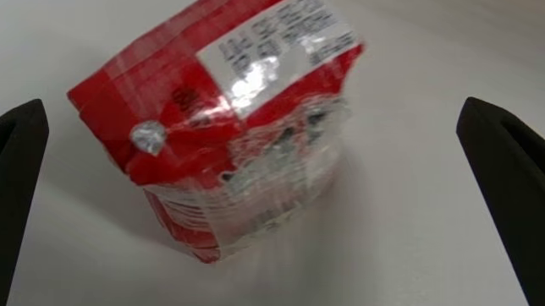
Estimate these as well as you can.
### Which would the camera see as farther away: the point at column 371, row 260 or the milk carton @ column 223, row 108?
Looks like the point at column 371, row 260.

### Depth estimate for the point at column 9, row 37, please.
19.1 cm from the camera.

### Depth to the point at column 377, row 156, please.
Roughly 17.5 cm.

### Checking: how far is the point at column 9, row 37 from the milk carton @ column 223, row 108?
I'd say 13.8 cm.

### As seen in the photo, which lies farther from the camera: the point at column 360, row 214 or the point at column 126, row 90?
The point at column 360, row 214.

### Say how far the point at column 91, row 270 is from the point at column 126, row 90.
approx 9.1 cm

### What is the depth value of the point at column 91, row 270?
Maybe 16.5 cm.

